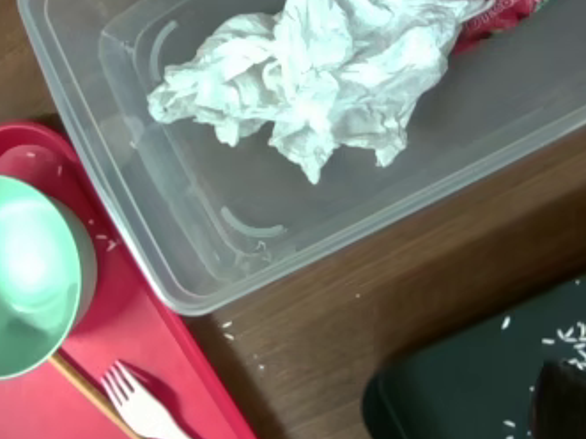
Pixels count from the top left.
For the fingers to line up with the white plastic fork seen at (x=144, y=413), the hand should shift seventy millimetres left.
Only counting the approach direction, the white tissue seen at (x=324, y=68) is forward of the fingertip plane by two hundred twenty-nine millimetres.
The left-right offset of the white tissue seen at (x=324, y=68) with respect to the end effector is thirty-five millimetres right.
Pointing the TCP at the white plastic fork seen at (x=144, y=413) means moving it in the image down.
